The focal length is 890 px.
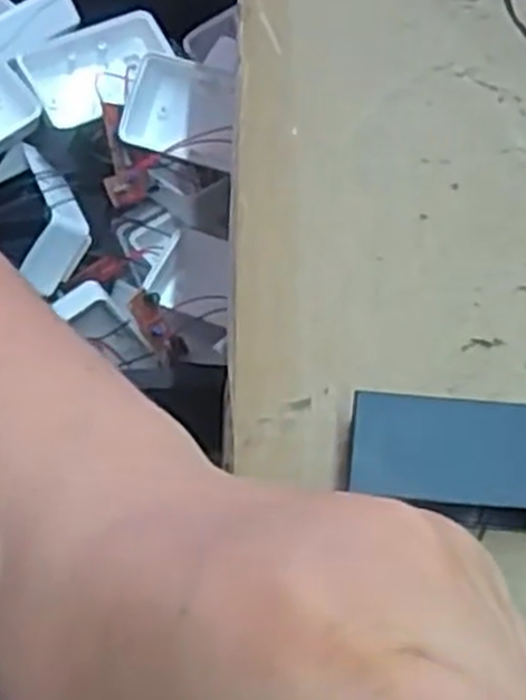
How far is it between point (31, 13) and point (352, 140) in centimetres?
42.7

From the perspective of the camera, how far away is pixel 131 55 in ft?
1.927

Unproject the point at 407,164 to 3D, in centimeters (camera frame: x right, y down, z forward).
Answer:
(4.6, -5.9, 27.9)

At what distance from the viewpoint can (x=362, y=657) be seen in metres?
0.097

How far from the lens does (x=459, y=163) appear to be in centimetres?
27.9

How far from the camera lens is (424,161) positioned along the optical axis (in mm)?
280

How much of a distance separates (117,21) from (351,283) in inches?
15.02

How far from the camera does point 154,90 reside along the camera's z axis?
1.777 feet

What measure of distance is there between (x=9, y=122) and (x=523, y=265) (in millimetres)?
385

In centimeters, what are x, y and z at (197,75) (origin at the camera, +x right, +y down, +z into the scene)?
(-3.7, -16.3, 53.0)

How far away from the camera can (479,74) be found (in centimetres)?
30.0

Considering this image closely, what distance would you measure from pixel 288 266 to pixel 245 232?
0.060ft

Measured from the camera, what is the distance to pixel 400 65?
303 mm

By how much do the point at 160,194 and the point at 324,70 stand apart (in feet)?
0.819

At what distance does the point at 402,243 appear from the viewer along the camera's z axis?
0.264m

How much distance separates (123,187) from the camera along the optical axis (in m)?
0.509

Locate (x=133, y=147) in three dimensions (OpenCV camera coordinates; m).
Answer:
(-0.075, -0.120, 0.533)
